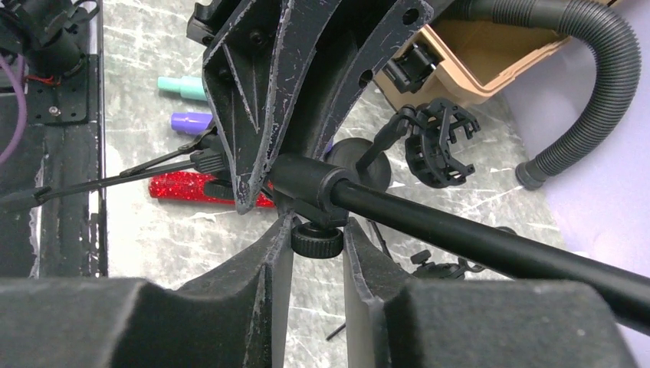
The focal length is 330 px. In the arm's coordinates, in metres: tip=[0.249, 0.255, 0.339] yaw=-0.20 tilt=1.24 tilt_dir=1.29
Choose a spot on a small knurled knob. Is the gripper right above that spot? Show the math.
Small knurled knob: pixel (316, 240)
Going straight down, the gripper lands at: (318, 224)
Error right in the image ≈ -0.004 m
Error up in the image ≈ -0.011 m
Image right, in the arm's axes = (cos(yaw), sin(yaw)) = (cos(-0.20), sin(-0.20)) = (0.980, -0.199)
Image up, in the arm's axes = (-sin(yaw), cos(yaw)) = (0.199, 0.980)
Move = error right * image right + error up * image up = -0.004 * (0.980, -0.199) + (-0.011) * (0.199, 0.980) = (-0.006, -0.010) m
New position = tip + move = (0.249, 0.255) + (-0.006, -0.010) = (0.243, 0.245) m
Distance to move = sqrt((-0.006)^2 + (-0.010)^2) = 0.012 m
Lined up (within 0.02 m)? 0.012 < 0.02, so yes
